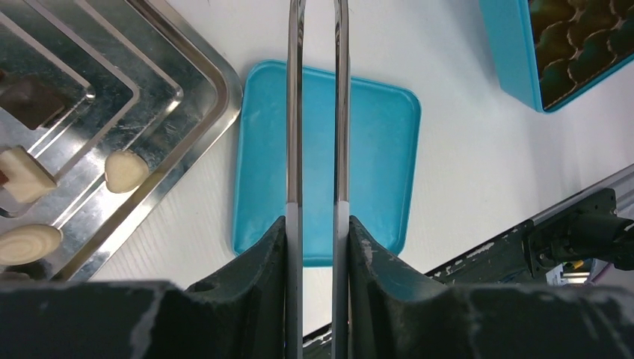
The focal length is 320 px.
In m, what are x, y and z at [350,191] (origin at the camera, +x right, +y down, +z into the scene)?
(0.029, 0.011, 0.331)

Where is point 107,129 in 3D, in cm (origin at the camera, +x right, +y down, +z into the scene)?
(-16.6, -3.9, 24.8)

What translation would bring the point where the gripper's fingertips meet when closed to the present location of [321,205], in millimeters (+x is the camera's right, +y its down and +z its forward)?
(1, 6, 171)

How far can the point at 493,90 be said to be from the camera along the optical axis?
395 mm

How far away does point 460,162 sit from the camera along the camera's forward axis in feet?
1.265

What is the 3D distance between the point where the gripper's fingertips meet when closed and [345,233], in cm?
3.0

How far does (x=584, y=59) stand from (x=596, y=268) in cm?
35.5

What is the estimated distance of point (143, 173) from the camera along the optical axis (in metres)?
0.251

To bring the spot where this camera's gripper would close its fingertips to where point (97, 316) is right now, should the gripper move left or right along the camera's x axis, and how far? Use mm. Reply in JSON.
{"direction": "left", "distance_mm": 21}

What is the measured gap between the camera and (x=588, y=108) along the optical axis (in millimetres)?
468

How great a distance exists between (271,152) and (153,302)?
0.877 feet

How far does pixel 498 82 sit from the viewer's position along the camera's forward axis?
1.299ft

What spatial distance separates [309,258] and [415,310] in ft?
0.934

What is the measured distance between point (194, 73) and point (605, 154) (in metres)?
0.594

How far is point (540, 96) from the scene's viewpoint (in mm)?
327

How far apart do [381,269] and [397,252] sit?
0.936ft

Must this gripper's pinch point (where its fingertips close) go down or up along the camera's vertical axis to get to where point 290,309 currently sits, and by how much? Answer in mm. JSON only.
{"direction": "down", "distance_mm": 26}

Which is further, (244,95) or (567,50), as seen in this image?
(567,50)

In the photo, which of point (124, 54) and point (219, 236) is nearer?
point (124, 54)

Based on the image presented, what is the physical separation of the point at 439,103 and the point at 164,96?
282 millimetres

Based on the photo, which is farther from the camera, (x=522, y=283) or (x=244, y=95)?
(x=522, y=283)

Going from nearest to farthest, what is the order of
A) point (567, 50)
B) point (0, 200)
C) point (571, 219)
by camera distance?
1. point (0, 200)
2. point (567, 50)
3. point (571, 219)

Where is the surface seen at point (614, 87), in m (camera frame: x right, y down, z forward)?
(0.444, -0.141, 0.487)

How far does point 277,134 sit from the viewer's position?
0.974ft

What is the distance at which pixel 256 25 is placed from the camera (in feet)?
0.927

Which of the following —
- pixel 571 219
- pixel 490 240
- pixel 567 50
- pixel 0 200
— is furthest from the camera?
pixel 571 219

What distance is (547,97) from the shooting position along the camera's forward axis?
1.085 ft
